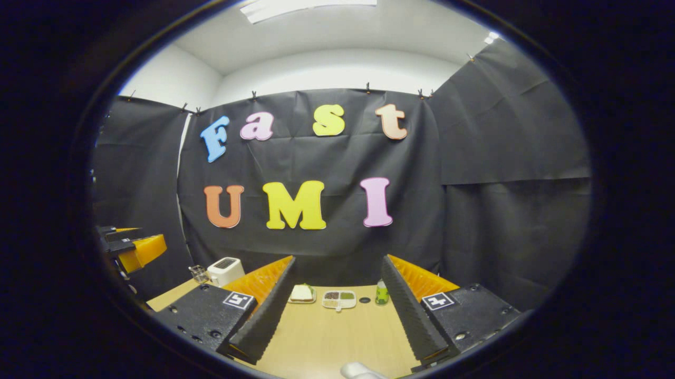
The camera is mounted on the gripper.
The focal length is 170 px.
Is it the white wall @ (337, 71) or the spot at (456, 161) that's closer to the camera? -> The spot at (456, 161).
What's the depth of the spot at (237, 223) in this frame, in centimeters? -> Approx. 90.0 centimeters.
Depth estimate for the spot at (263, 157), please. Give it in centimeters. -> Approx. 95.3 centimeters.
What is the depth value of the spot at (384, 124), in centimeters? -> Approx. 97.8 centimeters.
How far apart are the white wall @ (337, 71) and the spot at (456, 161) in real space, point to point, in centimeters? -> Approx. 118.3 centimeters.
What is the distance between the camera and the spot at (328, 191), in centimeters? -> Approx. 96.5 centimeters.
